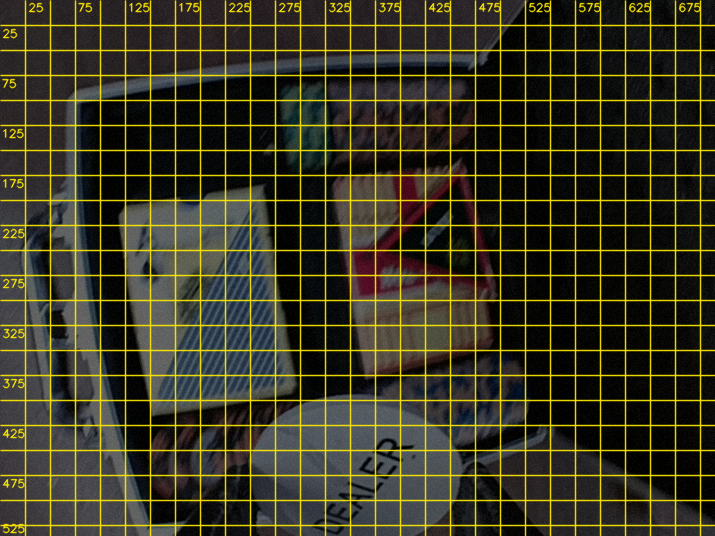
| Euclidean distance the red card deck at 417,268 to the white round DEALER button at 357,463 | 12.5 centimeters |
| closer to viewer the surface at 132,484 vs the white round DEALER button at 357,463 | The white round DEALER button at 357,463 |
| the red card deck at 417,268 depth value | 20.3 centimeters |
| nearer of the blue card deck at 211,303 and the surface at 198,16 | The blue card deck at 211,303 |
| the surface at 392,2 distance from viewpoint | 24.4 centimeters |
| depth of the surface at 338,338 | 21.4 centimeters |
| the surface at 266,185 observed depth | 20.0 centimeters |
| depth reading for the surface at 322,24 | 23.2 centimeters |
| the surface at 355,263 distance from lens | 20.3 centimeters |
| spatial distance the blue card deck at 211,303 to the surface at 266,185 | 5.9 centimeters |
